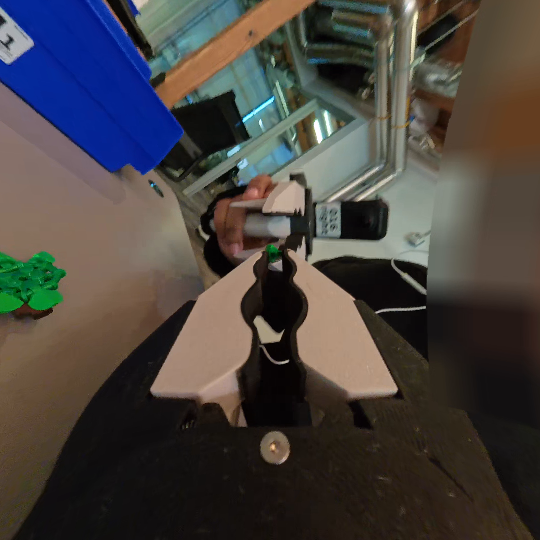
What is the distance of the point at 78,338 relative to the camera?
0.485ft

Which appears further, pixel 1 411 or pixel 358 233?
pixel 358 233

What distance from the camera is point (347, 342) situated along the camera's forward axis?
0.077 m

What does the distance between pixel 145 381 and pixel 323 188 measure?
357.1 centimetres

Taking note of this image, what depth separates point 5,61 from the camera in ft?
0.722

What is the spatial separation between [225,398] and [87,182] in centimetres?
28.1

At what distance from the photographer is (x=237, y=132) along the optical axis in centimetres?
167.3

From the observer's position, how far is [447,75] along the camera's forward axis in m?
2.030

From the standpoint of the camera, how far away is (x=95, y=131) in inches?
10.87

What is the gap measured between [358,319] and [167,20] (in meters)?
6.694

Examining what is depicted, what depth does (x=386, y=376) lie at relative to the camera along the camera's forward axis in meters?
0.066

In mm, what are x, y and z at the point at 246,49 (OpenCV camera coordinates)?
(-192, -1890, 2216)

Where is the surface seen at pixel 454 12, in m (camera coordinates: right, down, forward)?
(1.710, -2.359, 2.304)

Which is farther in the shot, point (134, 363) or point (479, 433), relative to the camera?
point (479, 433)

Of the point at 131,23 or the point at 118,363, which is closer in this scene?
the point at 118,363

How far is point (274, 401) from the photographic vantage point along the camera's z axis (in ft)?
0.882

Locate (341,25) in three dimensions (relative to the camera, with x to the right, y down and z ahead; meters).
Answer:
(0.693, -2.316, 2.421)

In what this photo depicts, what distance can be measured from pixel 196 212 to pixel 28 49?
12.195ft

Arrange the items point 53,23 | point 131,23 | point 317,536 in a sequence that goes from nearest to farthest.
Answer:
point 317,536
point 53,23
point 131,23

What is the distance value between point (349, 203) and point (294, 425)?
0.782ft

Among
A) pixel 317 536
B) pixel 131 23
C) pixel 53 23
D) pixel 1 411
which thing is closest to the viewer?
pixel 317 536

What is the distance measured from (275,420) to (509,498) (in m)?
0.193

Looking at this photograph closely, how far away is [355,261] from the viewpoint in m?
0.412
